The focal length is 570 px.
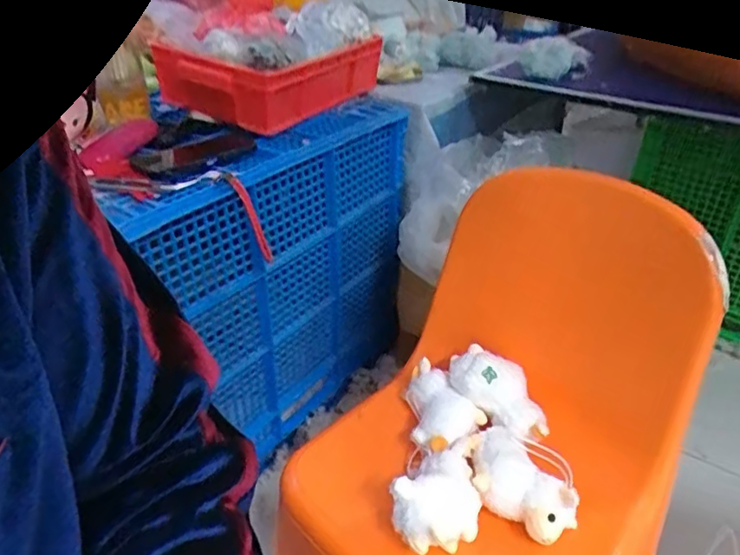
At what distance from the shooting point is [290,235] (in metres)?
0.86

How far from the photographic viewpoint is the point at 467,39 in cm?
114.3

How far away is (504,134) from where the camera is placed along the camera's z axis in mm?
1045

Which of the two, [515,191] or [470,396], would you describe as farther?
[515,191]

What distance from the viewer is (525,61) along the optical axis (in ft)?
2.83

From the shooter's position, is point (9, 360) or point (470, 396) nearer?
point (9, 360)

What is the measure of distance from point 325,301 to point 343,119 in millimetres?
313

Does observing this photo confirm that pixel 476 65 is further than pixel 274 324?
Yes

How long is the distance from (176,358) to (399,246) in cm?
71.5

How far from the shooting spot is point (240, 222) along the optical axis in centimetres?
73.6

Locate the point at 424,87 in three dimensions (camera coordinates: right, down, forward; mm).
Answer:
(101, -355, 1055)

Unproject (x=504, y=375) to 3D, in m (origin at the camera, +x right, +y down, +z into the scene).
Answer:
(0.151, 0.109, 0.632)

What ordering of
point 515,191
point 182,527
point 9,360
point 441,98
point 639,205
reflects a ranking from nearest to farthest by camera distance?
point 9,360
point 182,527
point 639,205
point 515,191
point 441,98

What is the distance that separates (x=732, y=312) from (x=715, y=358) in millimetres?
111

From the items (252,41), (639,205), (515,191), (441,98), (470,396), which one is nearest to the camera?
(639,205)

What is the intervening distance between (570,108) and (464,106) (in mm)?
185

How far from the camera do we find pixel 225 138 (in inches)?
33.72

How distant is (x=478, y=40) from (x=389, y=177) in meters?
0.36

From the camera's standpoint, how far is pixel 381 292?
111.7 cm

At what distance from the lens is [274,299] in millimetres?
873

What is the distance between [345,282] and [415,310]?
13.5 centimetres

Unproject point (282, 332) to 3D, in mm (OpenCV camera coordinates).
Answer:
(-138, 87, 898)

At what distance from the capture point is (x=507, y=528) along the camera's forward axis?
562 mm
